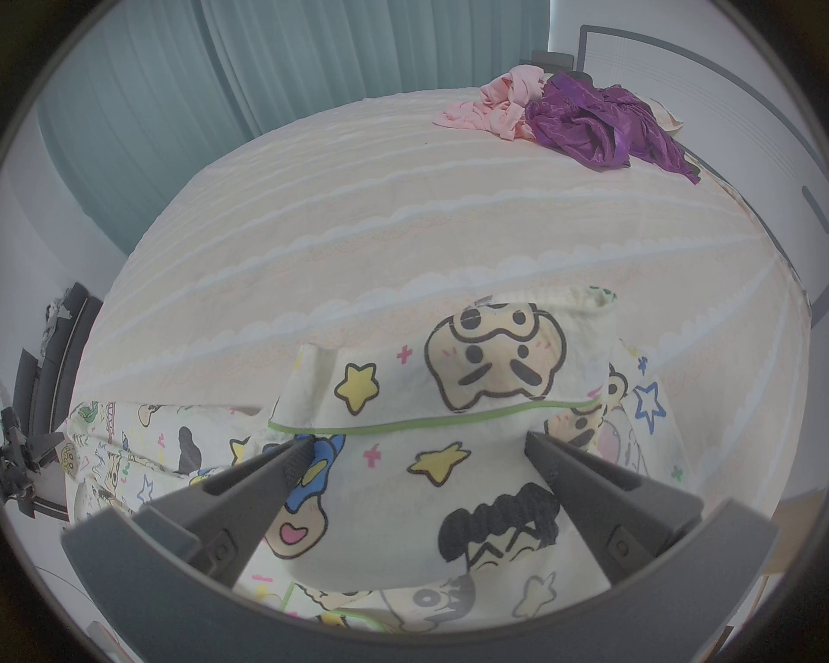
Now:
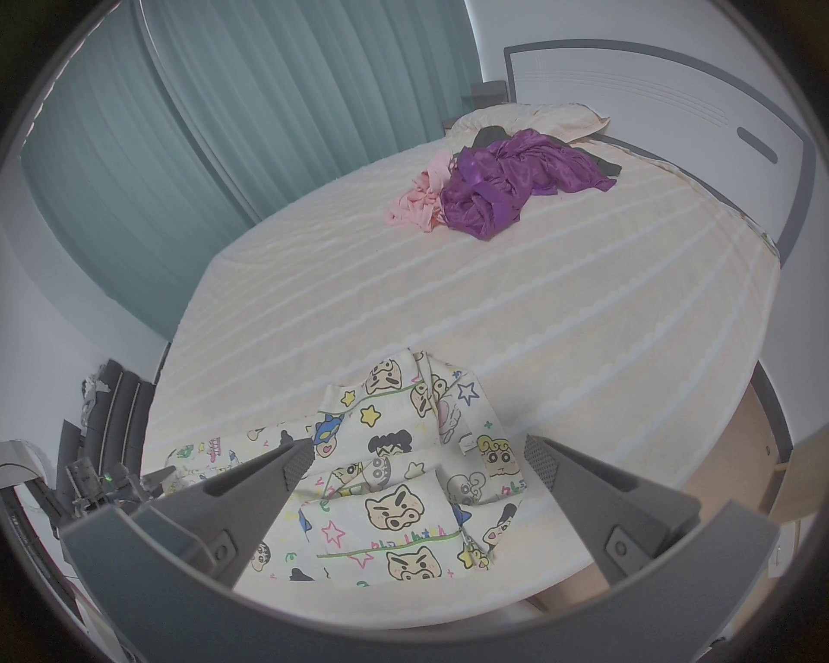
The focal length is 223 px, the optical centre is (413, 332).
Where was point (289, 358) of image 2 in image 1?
[237, 273]
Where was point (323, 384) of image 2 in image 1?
[290, 332]
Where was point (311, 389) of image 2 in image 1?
[261, 339]
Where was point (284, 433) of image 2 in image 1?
[193, 431]
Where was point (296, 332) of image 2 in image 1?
[264, 232]
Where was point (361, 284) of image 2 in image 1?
[398, 172]
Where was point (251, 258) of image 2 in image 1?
[238, 162]
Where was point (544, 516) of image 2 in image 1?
out of view
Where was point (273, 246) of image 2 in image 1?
[268, 148]
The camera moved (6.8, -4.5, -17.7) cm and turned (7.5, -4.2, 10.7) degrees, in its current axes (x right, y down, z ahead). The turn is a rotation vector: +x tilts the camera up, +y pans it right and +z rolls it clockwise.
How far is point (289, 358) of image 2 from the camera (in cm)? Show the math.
Same point in image 1: (237, 273)
Lens distortion: too large to triangulate
Estimated depth ≈ 35.1 cm
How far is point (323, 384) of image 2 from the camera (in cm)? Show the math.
Same point in image 1: (290, 332)
Lens distortion: too large to triangulate
Estimated depth ≈ 30.3 cm
